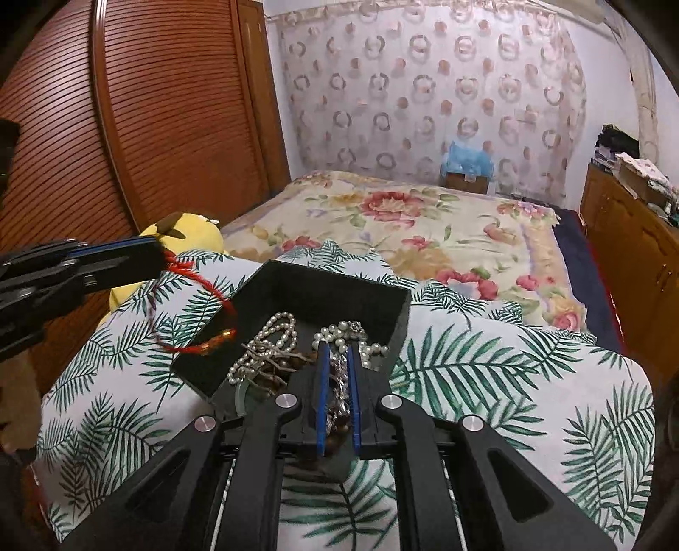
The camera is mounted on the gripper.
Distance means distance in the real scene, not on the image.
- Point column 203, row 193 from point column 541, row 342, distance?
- Approx. 1.141 meters
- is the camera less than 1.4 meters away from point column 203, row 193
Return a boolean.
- True
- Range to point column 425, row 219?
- Approx. 0.948 meters
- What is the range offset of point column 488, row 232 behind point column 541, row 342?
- Approx. 0.659 meters
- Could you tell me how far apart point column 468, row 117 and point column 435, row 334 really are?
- Approx. 1.879 meters
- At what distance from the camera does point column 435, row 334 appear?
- Approx. 0.209 meters
